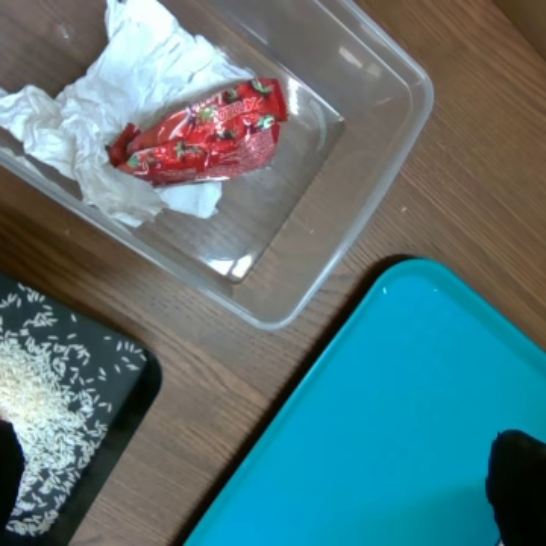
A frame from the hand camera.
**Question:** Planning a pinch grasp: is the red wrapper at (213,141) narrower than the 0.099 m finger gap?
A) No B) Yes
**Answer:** B

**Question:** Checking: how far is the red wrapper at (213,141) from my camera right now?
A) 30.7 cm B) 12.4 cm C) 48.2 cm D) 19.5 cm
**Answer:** A

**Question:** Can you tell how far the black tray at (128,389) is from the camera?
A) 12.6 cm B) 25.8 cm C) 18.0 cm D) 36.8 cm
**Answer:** D

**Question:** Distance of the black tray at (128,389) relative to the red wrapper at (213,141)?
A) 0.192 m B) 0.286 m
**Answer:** A

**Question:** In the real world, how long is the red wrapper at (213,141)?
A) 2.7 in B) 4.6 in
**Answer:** B

